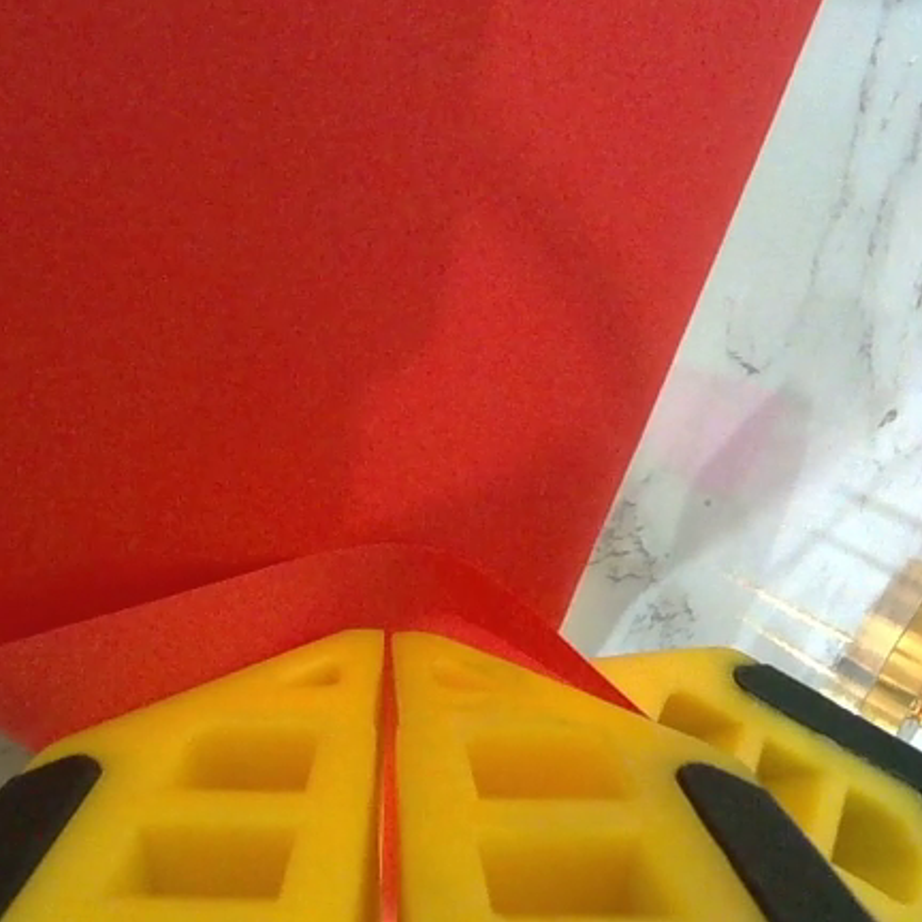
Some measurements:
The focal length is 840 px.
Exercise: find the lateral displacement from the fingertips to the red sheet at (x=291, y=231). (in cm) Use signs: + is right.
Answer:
-0.8
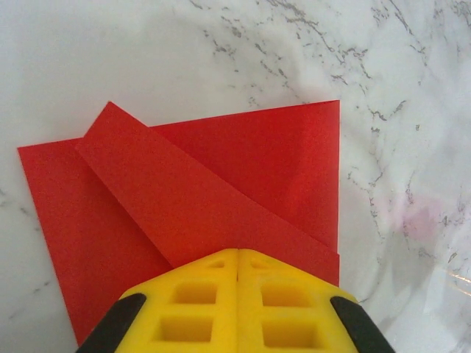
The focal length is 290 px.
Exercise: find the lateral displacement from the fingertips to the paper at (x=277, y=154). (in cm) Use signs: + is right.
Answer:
1.3
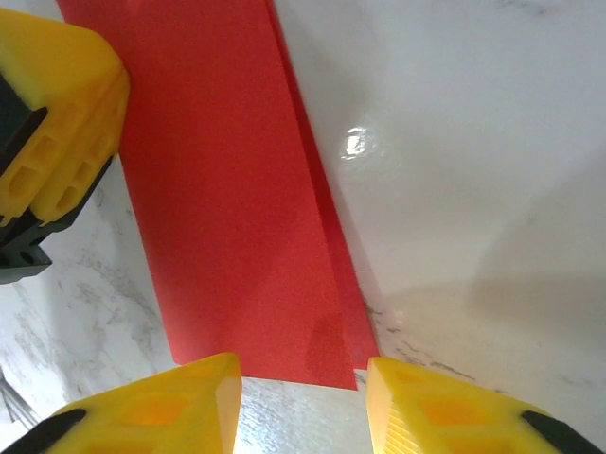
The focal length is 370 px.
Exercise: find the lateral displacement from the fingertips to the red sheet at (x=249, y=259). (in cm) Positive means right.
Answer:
-1.8
